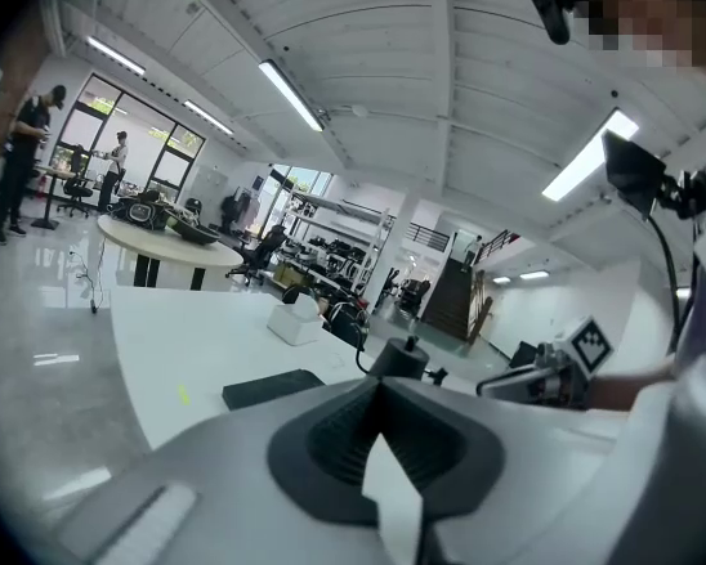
Depth estimate for point x=476, y=192, please.
A. 4.1m
B. 2.6m
=> B
Depth reading at point x=228, y=344?
A. 0.4m
B. 0.2m
=> A
Order point x=407, y=349 and point x=530, y=385 by distance to the camera: which is closest?
A. point x=530, y=385
B. point x=407, y=349
=> A
what is distance of point x=339, y=158 to the camera
A. 3.2m
B. 1.5m
=> A
How far does the camera sit from point x=508, y=202?
A. 0.7m
B. 1.3m
C. 2.4m
D. 0.4m
=> C
At what distance from the camera does point x=430, y=318 appear?
A. 4.6m
B. 2.9m
C. 1.8m
=> A
Can you estimate how far point x=339, y=158 is from point x=228, y=344?
A. 12.9m
B. 3.7m
C. 24.1m
D. 6.9m
=> B
For the log: distance between point x=407, y=349 and point x=508, y=202?
A. 1.6m
B. 3.3m
=> B
